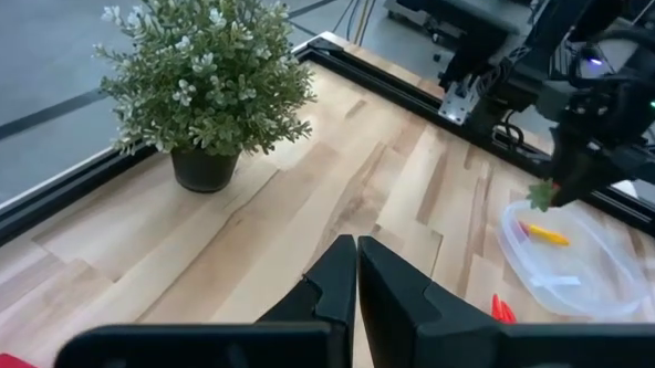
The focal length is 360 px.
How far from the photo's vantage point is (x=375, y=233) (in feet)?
1.479

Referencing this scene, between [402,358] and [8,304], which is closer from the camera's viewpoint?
[402,358]

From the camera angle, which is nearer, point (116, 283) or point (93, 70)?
point (116, 283)

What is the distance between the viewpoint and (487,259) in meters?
0.478

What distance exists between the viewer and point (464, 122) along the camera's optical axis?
0.702 meters

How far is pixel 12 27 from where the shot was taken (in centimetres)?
208.7

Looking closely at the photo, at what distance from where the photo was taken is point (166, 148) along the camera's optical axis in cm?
29.1

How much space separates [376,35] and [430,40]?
0.763 m

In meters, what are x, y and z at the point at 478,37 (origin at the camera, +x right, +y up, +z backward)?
(0.398, 0.389, -0.949)

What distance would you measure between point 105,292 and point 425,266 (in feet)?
1.110

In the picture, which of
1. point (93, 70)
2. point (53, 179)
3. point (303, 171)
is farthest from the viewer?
point (93, 70)

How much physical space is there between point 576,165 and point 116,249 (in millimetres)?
492

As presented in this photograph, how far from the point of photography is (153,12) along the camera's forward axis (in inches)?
11.06

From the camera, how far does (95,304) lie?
0.295 metres

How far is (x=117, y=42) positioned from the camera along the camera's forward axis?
2.302 m

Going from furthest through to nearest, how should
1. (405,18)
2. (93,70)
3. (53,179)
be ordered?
(405,18)
(93,70)
(53,179)

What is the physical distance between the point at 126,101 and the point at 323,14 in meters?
3.543

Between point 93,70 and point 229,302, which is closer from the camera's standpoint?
point 229,302

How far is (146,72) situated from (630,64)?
473 millimetres

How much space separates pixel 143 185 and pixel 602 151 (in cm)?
49.4

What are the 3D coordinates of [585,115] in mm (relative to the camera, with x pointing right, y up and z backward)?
(267, 71, -371)

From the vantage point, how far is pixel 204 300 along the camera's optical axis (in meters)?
0.326

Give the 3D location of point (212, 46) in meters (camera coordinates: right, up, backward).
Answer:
(-0.089, 0.106, -0.276)
